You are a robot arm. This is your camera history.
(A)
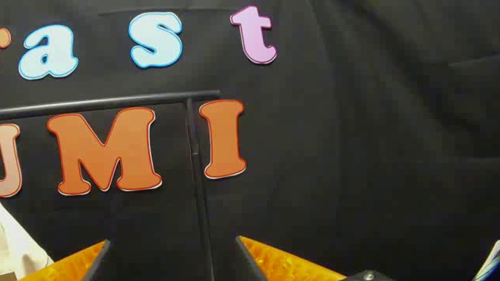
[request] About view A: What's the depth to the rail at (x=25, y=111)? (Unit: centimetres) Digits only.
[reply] 24.0
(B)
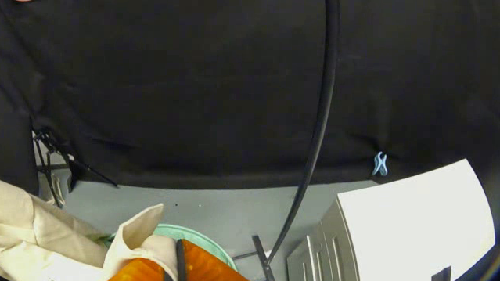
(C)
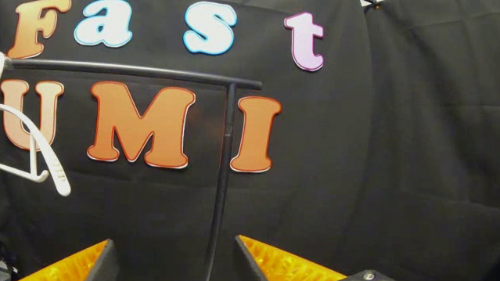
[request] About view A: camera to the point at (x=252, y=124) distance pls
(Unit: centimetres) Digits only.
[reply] 99.7
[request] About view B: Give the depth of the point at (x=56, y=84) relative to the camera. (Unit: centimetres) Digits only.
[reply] 66.9
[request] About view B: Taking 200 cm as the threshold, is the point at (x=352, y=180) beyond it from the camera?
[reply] No
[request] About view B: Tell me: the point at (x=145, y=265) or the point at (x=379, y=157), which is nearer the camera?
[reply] point at (x=145, y=265)
